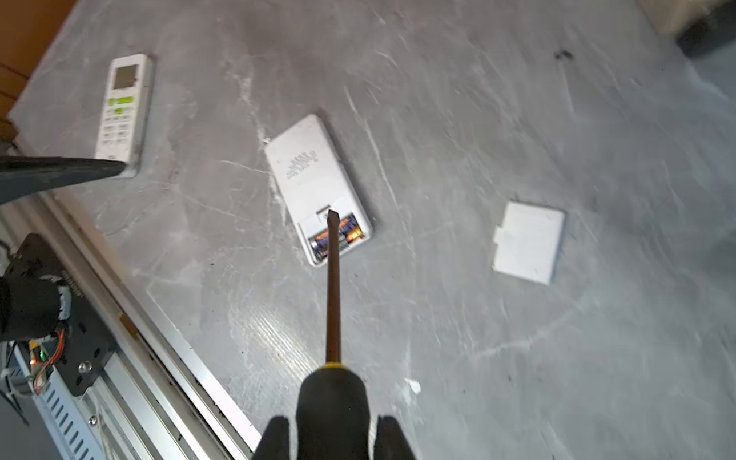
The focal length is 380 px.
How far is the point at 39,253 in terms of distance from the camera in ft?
1.430

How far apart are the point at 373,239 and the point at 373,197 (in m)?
0.035

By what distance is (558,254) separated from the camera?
11.55 inches

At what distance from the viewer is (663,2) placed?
10.80 inches

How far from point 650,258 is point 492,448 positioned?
16.3 cm

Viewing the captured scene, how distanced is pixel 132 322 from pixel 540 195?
41.1 centimetres

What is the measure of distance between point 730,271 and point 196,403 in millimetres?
428

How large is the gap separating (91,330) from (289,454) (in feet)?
1.376

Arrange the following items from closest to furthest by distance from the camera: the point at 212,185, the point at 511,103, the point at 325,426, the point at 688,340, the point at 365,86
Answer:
the point at 325,426 → the point at 688,340 → the point at 511,103 → the point at 365,86 → the point at 212,185

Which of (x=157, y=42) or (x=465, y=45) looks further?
(x=157, y=42)

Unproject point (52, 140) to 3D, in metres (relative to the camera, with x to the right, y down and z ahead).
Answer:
(-0.419, -0.112, 0.469)

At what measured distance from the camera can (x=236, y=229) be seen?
1.216 ft

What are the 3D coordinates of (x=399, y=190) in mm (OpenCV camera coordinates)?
(25, -32, 332)

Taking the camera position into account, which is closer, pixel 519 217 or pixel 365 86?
pixel 519 217

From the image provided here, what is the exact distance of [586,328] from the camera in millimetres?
282

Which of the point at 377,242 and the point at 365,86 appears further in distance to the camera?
the point at 365,86

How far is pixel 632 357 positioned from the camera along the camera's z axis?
0.273 m

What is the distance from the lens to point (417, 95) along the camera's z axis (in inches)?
13.42

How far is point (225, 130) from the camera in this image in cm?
39.2

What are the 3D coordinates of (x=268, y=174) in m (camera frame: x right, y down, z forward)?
(-0.100, -0.051, 0.370)

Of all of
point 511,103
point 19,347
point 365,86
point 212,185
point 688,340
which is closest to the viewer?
point 688,340

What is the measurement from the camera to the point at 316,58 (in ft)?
1.229

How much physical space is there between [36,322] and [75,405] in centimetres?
9.3
